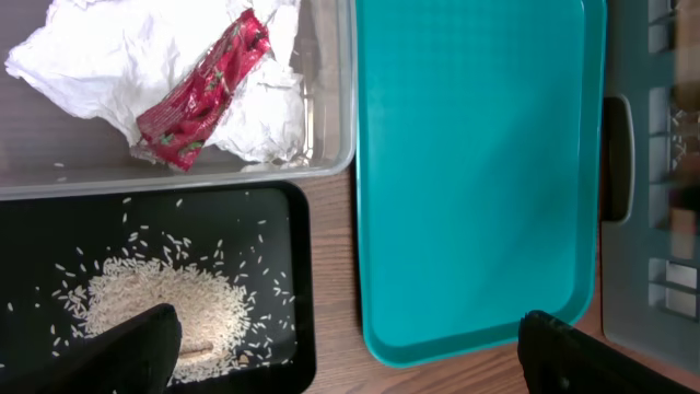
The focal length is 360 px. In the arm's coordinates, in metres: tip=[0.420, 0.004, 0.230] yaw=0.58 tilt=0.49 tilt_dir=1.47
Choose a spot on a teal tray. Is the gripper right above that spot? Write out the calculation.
Teal tray: at (482, 69)
Where the gripper would land: (266, 215)
Offset right in the image ≈ 0.223 m
Offset up in the image ≈ 0.148 m
Image right, in the arm's axes = (cos(yaw), sin(yaw)) = (cos(0.58), sin(0.58)) = (0.836, 0.548)
Image up, in the arm's axes = (-sin(yaw), cos(yaw)) = (-0.548, 0.836)
Move = offset right × image right + offset up × image up = 0.223 × (0.836, 0.548) + 0.148 × (-0.548, 0.836) = (0.105, 0.246) m
Goal = tip + move = (0.420, 0.004) + (0.105, 0.246) = (0.525, 0.250) m
Length of the move = √(0.105² + 0.246²) = 0.267 m
Lined up (within 0.02 m)? 0.267 ≥ 0.02, so no
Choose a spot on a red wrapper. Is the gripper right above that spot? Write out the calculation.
Red wrapper: at (178, 124)
Where the gripper would land: (266, 215)
Offset right in the image ≈ -0.063 m
Offset up in the image ≈ 0.070 m
Image right, in the arm's axes = (cos(yaw), sin(yaw)) = (cos(0.58), sin(0.58)) = (0.836, 0.548)
Image up, in the arm's axes = (-sin(yaw), cos(yaw)) = (-0.548, 0.836)
Move = offset right × image right + offset up × image up = -0.063 × (0.836, 0.548) + 0.070 × (-0.548, 0.836) = (-0.091, 0.024) m
Goal = tip + move = (0.420, 0.004) + (-0.091, 0.024) = (0.329, 0.028) m
Length of the move = √((-0.091)² + 0.024²) = 0.094 m
Lined up (within 0.02 m)? 0.094 ≥ 0.02, so no
